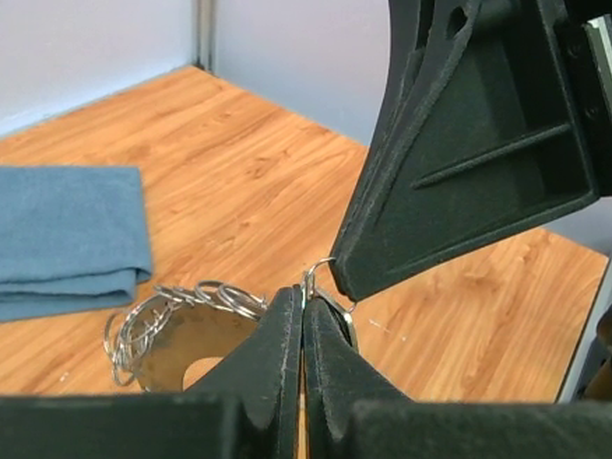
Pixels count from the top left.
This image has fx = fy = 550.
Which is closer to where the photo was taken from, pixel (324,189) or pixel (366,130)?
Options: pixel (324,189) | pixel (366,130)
pixel (324,189)
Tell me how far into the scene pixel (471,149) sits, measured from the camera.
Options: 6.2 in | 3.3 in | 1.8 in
6.2 in
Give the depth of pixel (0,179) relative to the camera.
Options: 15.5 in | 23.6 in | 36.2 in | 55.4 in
23.6 in
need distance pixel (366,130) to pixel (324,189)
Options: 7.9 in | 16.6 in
7.9 in
